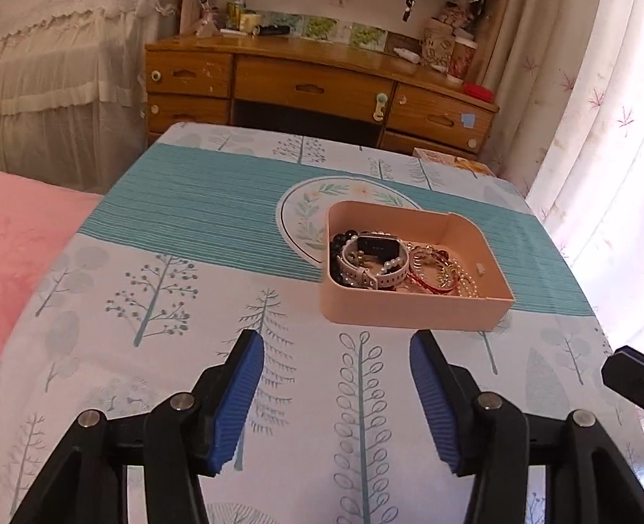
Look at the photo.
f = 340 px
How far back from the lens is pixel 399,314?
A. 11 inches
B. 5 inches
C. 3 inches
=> A.
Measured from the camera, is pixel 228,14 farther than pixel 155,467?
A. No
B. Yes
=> B.
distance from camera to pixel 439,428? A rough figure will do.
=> 3 inches
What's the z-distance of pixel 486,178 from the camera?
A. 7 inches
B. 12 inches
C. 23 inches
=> C.
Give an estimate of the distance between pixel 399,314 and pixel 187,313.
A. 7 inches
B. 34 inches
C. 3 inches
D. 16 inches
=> A.
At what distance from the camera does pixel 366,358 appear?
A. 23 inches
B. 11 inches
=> B.
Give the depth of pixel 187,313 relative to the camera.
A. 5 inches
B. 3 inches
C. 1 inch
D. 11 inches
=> D.
